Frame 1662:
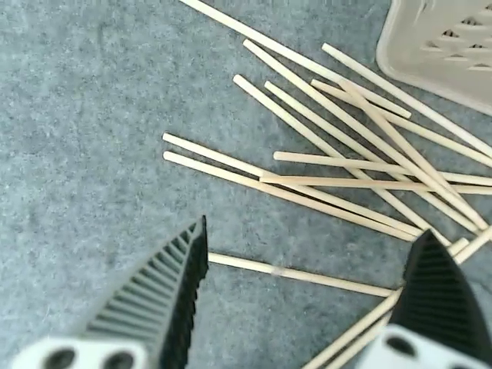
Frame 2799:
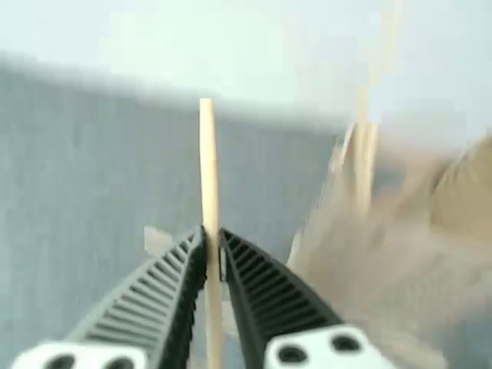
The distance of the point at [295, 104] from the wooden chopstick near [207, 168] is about 26.8 centimeters.
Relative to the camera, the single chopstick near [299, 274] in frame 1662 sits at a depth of 22.9 centimeters.
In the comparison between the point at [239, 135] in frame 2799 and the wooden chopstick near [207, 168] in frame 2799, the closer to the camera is the wooden chopstick near [207, 168] in frame 2799.
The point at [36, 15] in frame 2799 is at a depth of 37.7 centimeters.
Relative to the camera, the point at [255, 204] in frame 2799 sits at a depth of 33.4 centimeters.
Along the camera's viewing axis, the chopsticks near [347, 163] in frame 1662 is 21.8 centimeters out.
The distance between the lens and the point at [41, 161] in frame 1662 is 21.1 centimeters.
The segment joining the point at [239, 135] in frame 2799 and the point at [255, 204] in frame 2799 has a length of 7.5 centimeters.
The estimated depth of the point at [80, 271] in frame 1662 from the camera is 22.1 centimeters.
